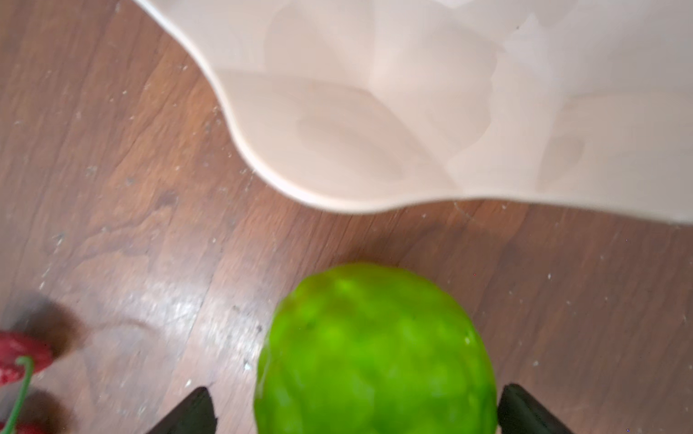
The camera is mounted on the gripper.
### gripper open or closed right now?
open, fingers apart

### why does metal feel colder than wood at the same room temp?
Metal conducts heat away from your skin faster than wood does.

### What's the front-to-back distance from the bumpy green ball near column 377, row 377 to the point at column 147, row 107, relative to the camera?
7 centimeters

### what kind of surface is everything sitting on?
brown wood-grain surface

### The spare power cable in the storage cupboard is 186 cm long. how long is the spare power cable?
186 cm

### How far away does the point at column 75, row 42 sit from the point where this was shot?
14 centimeters

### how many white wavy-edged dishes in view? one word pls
One

